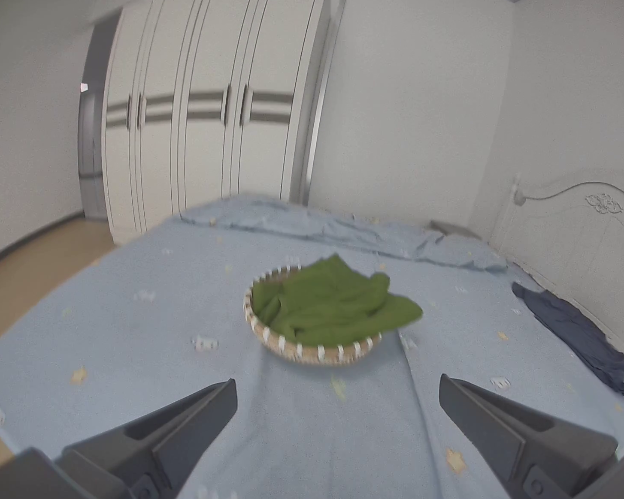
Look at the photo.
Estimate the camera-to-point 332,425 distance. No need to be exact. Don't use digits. Two hundred forty-nine millimetres.
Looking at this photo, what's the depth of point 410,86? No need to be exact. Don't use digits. One thousand four hundred eighty-eight millimetres.
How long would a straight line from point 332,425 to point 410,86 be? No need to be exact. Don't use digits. Two thousand one hundred forty-seven millimetres.
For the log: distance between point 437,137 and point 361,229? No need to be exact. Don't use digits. One thousand three hundred sixty-eight millimetres.
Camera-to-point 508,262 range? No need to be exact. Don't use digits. One thousand seventy-seven millimetres.
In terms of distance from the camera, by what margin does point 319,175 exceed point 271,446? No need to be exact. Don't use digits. One thousand six hundred twenty-nine millimetres.
